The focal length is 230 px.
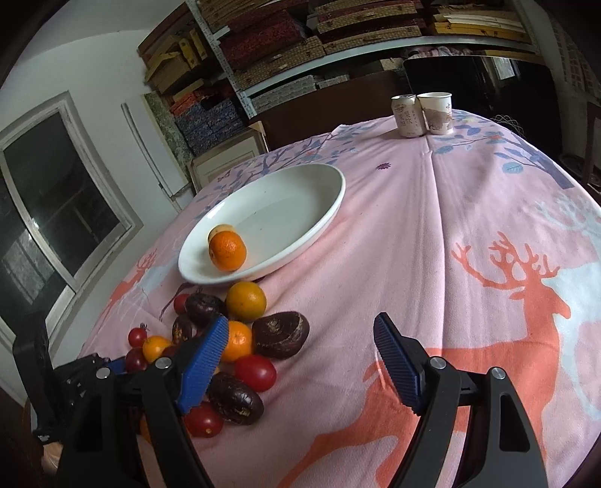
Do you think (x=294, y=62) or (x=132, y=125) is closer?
(x=294, y=62)

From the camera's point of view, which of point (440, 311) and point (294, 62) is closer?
point (440, 311)

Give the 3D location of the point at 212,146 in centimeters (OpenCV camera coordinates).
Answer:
(-61.1, -74.5, 136.8)

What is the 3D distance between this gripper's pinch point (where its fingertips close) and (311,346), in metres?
0.046

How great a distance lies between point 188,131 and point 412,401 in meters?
1.890

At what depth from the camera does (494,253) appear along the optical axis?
0.143 m

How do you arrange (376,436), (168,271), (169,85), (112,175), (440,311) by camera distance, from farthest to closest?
(169,85) → (112,175) → (168,271) → (440,311) → (376,436)

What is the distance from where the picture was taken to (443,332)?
0.125 meters

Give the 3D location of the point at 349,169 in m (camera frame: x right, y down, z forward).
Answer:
(0.081, -0.150, 0.378)

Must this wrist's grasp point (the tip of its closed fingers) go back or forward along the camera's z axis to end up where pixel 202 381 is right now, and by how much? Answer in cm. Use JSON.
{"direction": "back", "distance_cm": 5.3}

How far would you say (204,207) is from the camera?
0.552 metres

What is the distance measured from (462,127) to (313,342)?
19.57 inches

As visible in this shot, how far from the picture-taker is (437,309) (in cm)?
13.9

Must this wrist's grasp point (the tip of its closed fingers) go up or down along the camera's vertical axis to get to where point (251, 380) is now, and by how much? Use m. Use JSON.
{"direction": "down", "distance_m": 0.049}

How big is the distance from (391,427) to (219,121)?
170.3 centimetres

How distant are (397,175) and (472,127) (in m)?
0.258

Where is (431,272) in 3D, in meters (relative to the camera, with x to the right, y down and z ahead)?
(0.103, 0.013, 0.164)

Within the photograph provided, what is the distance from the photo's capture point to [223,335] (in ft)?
0.353

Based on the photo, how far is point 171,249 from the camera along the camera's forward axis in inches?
16.99

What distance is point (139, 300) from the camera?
0.334m

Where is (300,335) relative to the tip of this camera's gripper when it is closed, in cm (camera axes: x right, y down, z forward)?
(-0.2, 2.1, 3.0)

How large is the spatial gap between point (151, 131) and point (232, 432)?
1.774 meters

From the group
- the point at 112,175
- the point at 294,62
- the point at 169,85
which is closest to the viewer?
the point at 294,62

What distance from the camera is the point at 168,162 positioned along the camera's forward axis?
1355 mm

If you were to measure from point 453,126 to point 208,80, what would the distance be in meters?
1.766

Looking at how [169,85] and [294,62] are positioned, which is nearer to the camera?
[294,62]

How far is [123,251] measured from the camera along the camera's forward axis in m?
1.059
